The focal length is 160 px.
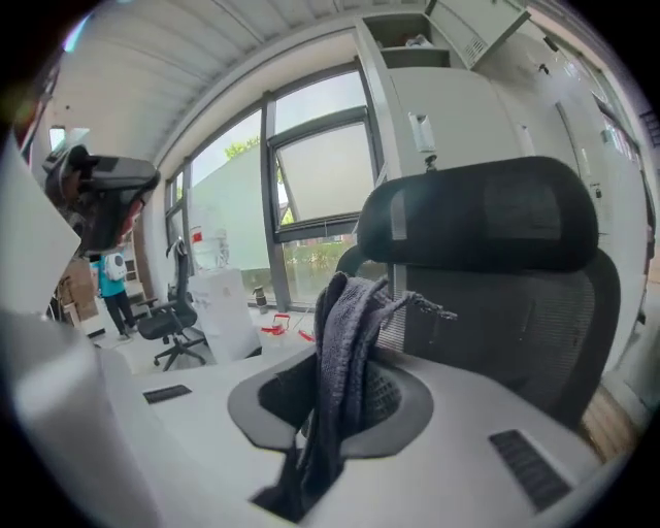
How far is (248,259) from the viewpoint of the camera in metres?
1.481

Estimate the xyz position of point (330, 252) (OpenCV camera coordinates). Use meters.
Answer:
(-0.027, -0.110, 1.228)

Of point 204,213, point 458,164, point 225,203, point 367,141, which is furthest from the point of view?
point 225,203

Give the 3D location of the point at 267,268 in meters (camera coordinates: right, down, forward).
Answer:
(-0.628, 0.024, 1.415)

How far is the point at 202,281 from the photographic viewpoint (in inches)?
32.43

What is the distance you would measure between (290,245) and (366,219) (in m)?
1.152

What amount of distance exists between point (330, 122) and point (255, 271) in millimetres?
1493

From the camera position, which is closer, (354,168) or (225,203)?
(354,168)

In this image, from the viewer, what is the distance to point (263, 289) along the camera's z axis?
1.494 meters

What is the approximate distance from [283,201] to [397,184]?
4.080ft

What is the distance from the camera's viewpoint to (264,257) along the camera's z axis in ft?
4.586

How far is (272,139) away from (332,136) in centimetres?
53.4

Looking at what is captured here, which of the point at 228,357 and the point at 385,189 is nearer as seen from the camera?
the point at 385,189

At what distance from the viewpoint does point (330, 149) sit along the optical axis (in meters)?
1.080

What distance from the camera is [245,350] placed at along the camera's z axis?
1062 mm

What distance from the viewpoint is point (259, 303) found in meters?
1.353

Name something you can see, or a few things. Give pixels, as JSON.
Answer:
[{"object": "cloth", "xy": [345, 339]}]

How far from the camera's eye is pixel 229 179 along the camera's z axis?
1.388m
